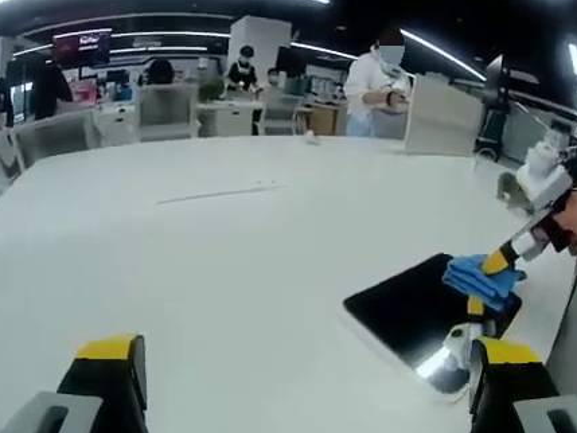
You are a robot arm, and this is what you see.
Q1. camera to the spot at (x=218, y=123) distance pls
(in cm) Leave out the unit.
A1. 220.2

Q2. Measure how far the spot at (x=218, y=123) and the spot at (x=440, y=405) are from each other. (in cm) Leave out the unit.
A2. 233.2

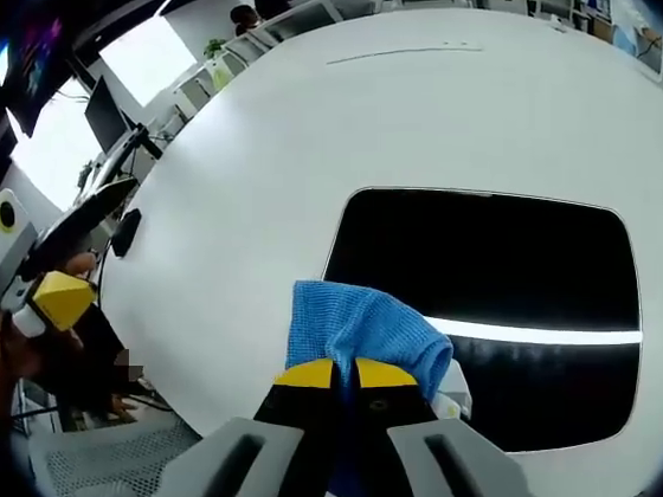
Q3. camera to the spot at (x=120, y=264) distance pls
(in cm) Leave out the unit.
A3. 34.5

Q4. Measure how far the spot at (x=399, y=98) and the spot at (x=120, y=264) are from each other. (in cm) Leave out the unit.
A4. 52.9

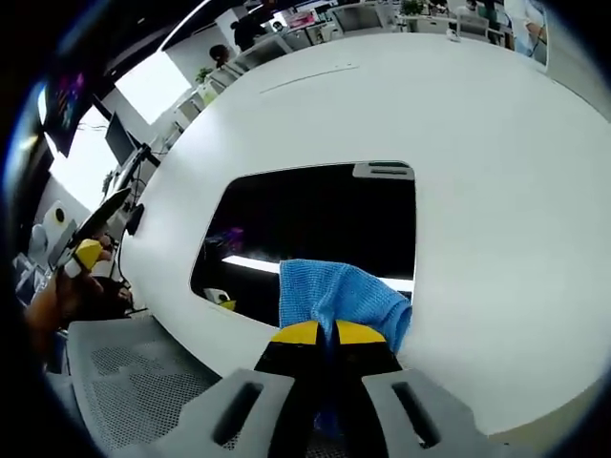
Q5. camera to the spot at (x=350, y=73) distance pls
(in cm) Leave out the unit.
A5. 32.1

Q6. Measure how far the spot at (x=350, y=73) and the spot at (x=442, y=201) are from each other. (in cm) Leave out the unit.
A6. 35.9

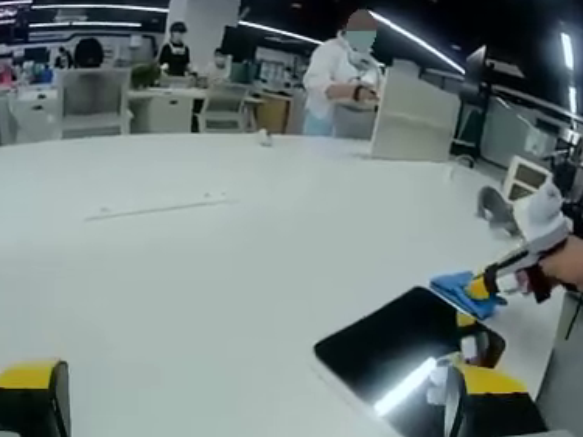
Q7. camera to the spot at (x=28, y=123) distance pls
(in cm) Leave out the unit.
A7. 148.3

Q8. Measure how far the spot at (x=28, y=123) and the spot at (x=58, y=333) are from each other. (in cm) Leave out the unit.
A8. 195.7

